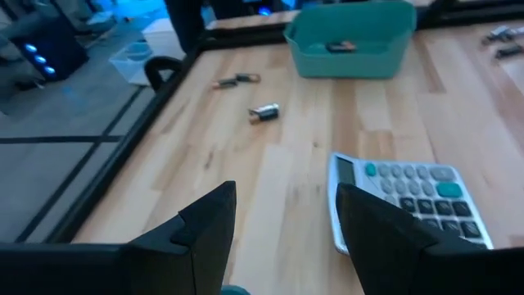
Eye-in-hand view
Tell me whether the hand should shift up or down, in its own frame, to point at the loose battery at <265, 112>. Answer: down
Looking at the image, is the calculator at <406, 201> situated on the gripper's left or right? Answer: right
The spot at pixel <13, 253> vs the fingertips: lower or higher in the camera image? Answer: lower
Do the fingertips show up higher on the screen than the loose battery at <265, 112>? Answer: no
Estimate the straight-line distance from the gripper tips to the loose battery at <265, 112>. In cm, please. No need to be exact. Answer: 33 centimeters
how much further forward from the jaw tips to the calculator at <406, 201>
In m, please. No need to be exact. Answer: 0.14 meters
